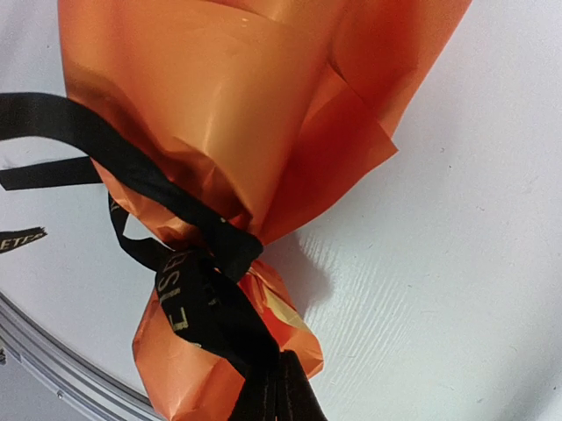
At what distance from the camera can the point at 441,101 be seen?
0.180 m

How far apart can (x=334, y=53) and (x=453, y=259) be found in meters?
0.164

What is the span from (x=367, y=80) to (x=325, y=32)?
0.150ft

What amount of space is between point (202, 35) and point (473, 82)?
7.54 inches

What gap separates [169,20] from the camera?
0.089 meters

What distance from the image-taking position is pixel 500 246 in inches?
7.31

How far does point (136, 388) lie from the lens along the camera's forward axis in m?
0.268

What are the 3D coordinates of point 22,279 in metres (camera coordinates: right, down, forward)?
(-0.315, 0.085, 0.281)

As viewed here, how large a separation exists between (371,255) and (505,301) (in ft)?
0.418

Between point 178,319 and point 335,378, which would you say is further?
point 335,378

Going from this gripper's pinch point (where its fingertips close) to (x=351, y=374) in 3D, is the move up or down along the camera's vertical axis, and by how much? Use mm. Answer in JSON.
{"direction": "down", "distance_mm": 84}

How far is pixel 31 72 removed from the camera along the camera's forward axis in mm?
239

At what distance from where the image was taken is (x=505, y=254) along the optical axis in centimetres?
18.6

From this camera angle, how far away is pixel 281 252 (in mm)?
216

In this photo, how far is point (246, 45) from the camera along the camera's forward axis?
9.0 centimetres

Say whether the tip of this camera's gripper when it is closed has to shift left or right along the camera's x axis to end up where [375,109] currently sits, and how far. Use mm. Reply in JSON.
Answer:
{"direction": "right", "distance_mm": 45}

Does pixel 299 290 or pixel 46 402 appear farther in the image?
pixel 46 402

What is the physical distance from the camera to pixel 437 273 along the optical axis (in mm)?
198

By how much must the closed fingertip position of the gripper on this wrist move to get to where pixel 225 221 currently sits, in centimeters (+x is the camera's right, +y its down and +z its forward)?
(-2.2, -4.7, 2.9)

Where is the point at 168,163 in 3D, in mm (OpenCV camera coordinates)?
(-43, -19, 116)

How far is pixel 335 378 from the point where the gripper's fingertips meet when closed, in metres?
0.165

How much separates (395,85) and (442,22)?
0.044 metres

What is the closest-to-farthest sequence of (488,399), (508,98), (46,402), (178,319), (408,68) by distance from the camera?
(178,319), (408,68), (508,98), (488,399), (46,402)

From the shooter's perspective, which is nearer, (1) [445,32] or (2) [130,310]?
(1) [445,32]

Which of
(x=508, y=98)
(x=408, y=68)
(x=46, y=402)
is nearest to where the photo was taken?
(x=408, y=68)

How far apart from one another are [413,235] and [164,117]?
175 mm

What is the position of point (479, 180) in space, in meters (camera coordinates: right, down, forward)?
(0.147, -0.022, 0.183)
